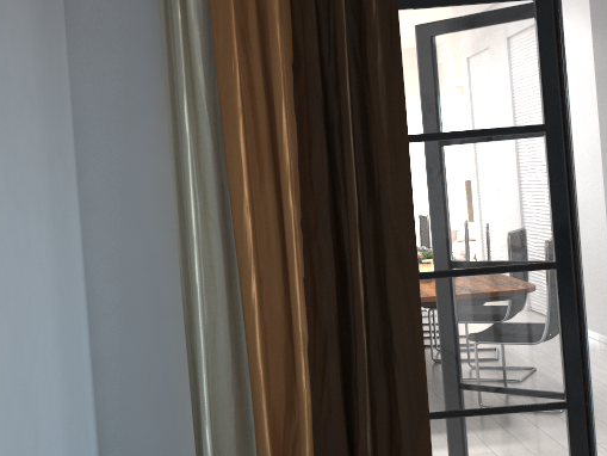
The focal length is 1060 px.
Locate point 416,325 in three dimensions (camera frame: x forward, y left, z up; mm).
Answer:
(3585, -375, -323)

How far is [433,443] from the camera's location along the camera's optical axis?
4.04 meters

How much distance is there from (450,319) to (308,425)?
2.45 ft

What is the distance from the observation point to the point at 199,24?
363 centimetres

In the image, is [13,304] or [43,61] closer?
[13,304]

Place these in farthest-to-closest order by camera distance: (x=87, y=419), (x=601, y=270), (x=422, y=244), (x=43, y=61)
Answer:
(x=601, y=270) → (x=422, y=244) → (x=87, y=419) → (x=43, y=61)

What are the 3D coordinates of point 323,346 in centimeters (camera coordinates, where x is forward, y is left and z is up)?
(366, -7, -41)

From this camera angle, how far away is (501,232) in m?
4.03

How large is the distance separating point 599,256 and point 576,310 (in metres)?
4.71

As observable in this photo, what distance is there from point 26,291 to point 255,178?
1.23 m

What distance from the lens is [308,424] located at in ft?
11.9

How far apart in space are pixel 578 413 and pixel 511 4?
5.07 ft

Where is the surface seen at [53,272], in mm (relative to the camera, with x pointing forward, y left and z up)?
(3012, 722, -130)

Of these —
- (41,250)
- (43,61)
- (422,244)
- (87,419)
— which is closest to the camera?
(41,250)

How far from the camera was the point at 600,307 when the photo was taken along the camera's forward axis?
8658mm

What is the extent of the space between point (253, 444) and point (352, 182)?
3.22 ft

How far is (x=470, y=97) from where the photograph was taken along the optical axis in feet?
13.1

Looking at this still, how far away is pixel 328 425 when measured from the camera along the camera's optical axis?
3670 mm

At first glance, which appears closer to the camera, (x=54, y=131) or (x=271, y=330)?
(x=54, y=131)

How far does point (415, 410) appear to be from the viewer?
3.59 m

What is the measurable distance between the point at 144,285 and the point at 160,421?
483 millimetres

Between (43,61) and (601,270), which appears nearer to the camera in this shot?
(43,61)

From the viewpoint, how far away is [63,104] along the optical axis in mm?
3471
